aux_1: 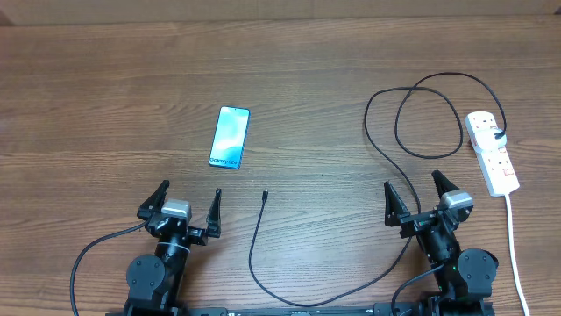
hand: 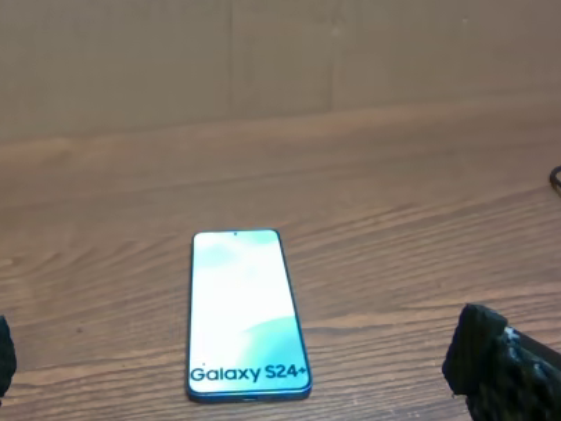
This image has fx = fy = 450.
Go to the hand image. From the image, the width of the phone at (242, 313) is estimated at 8 centimetres.
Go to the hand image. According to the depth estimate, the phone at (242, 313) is 32 centimetres from the camera.
